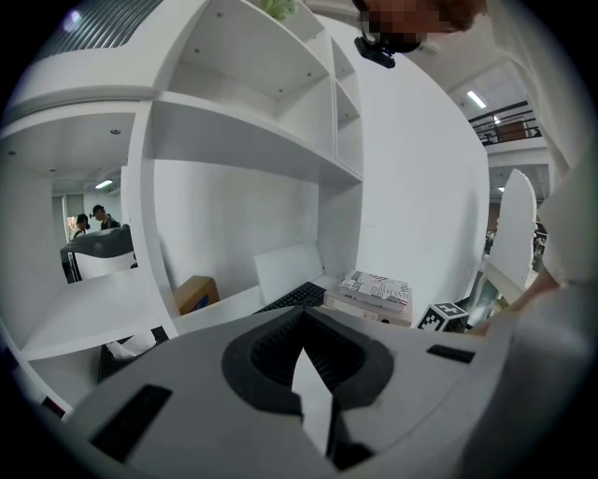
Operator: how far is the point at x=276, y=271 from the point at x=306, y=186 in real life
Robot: Roughly 0.522 metres
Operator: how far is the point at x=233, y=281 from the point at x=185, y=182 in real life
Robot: Roughly 0.738 metres
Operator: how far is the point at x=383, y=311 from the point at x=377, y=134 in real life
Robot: Roughly 0.918 metres
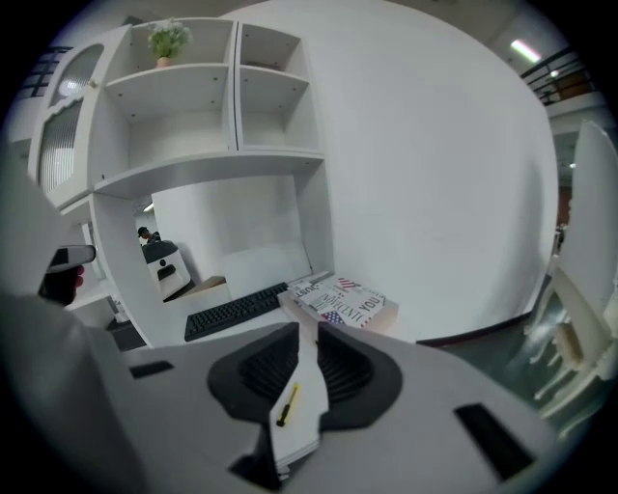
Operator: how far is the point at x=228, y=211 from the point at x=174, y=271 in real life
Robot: Roughly 0.705 metres
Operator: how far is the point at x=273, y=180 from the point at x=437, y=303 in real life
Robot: Roughly 1.219 metres
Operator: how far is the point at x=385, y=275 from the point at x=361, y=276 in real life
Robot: Roughly 0.129 metres
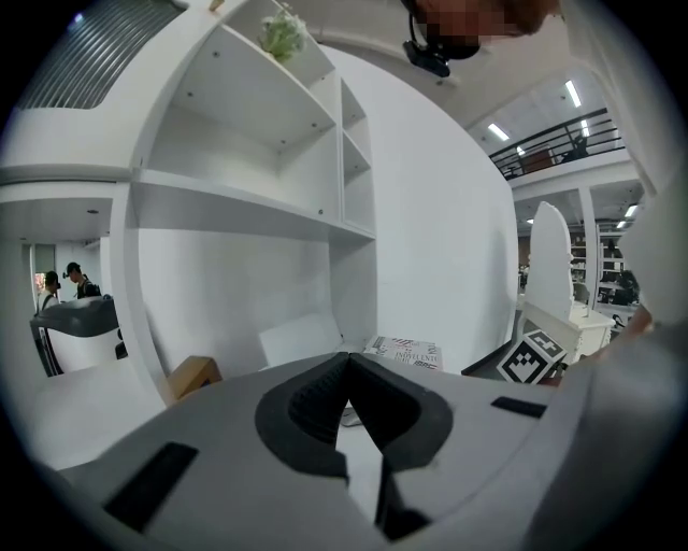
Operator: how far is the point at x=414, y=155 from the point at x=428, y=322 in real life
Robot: Roughly 1.111 metres
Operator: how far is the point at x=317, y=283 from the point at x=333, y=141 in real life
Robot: Roughly 0.652 metres
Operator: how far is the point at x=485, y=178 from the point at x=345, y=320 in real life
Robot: Roughly 1.792 metres
